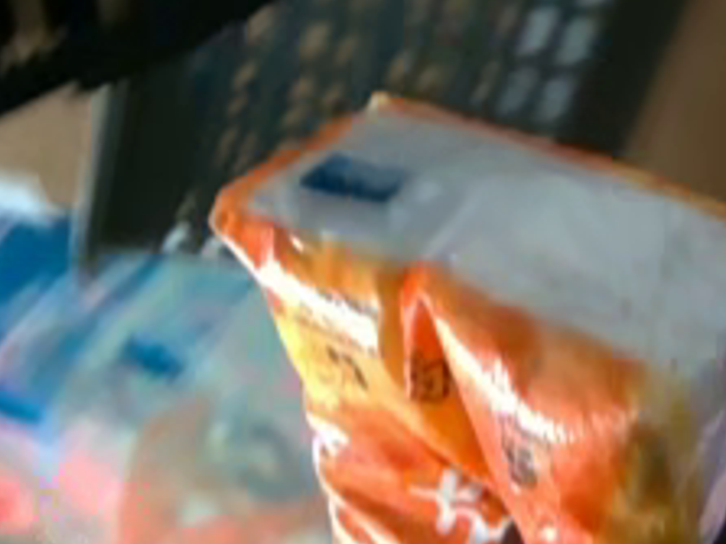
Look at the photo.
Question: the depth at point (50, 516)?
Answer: Around 1238 millimeters.

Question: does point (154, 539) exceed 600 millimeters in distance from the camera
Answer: Yes

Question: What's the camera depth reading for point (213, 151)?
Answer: Point (213, 151) sits about 610 millimeters away.

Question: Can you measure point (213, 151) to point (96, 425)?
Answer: It comes to 658 millimeters.

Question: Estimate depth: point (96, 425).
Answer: About 1199 millimeters.

